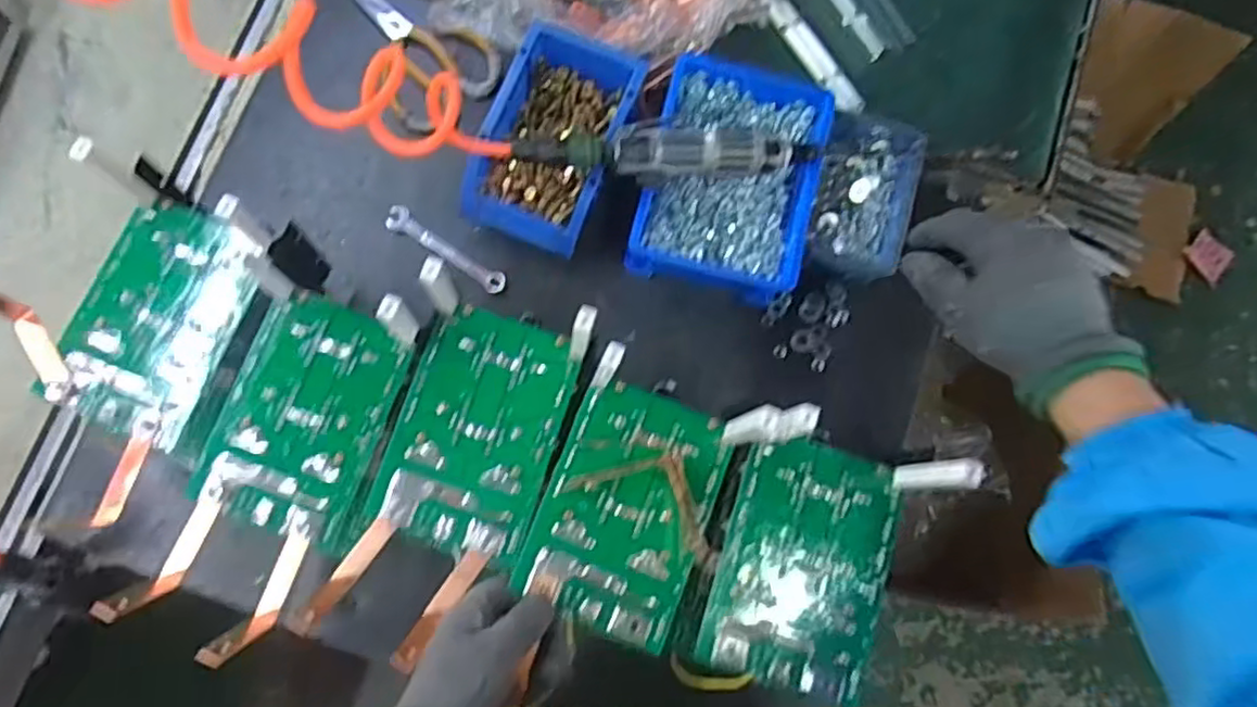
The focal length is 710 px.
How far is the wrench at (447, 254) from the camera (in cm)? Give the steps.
Opposite edges: (388, 212), (506, 288)
Actual span parallel to the image plane ≈ 13.1 cm
Span in the image = √((506 − 388)² + (288 − 212)²) = 140 px
Depth = focal length × actual span / span in the image = 710 × 13.1 / 140 = 66.4 cm
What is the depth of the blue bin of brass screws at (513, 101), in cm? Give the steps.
Opposite edges: (592, 39), (511, 237)
Actual span parallel to the image plane ≈ 19.5 cm
Span in the image = √((592 − 511)² + (237 − 39)²) = 214 px
Depth = focal length × actual span / span in the image = 710 × 19.5 / 214 = 64.7 cm
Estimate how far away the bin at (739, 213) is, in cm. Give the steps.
Opposite edges: (758, 67), (705, 283)
Actual span parallel to the image plane ≈ 20.3 cm
Span in the image = √((758 − 705)² + (283 − 67)²) = 222 px
Depth = focal length × actual span / span in the image = 710 × 20.3 / 222 = 64.9 cm
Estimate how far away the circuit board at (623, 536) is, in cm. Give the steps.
Opposite edges: (676, 400), (583, 624)
Actual span parallel to the image plane ≈ 16.8 cm
Span in the image = √((676 − 583)² + (624 − 400)²) = 243 px
Depth = focal length × actual span / span in the image = 710 × 16.8 / 243 = 49.1 cm
